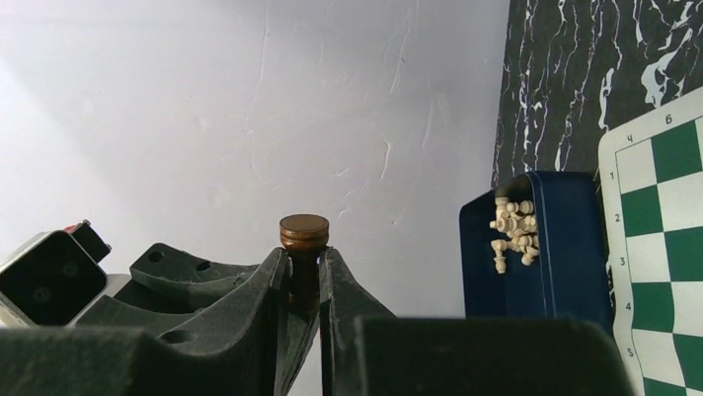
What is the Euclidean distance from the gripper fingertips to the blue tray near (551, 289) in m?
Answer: 0.306 meters.
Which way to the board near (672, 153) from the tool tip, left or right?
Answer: Right.
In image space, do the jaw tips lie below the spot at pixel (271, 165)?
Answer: Yes.
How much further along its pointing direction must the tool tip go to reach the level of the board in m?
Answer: 0.144 meters.
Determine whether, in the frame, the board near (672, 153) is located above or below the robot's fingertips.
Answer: Above.
